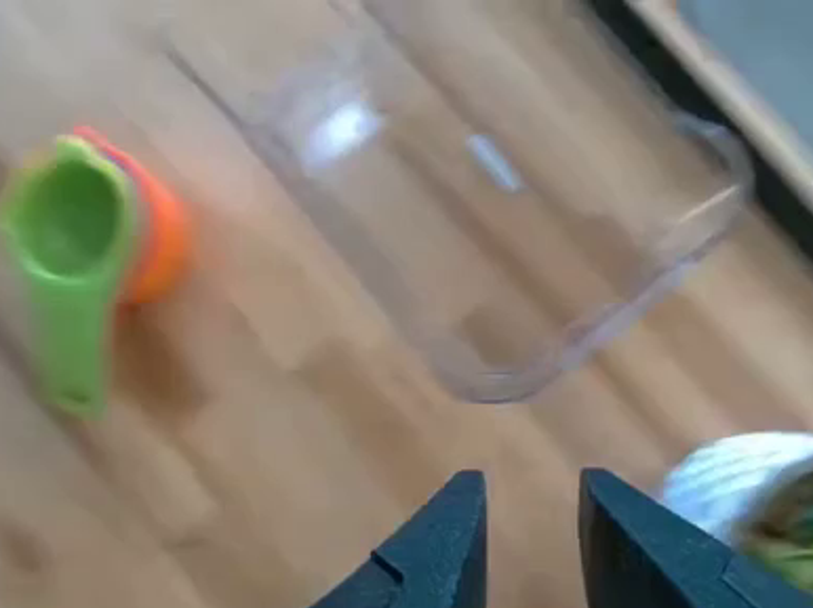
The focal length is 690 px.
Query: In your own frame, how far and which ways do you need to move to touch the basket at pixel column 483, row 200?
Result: 0.006 meters left; 0.013 meters up; 0.330 meters forward
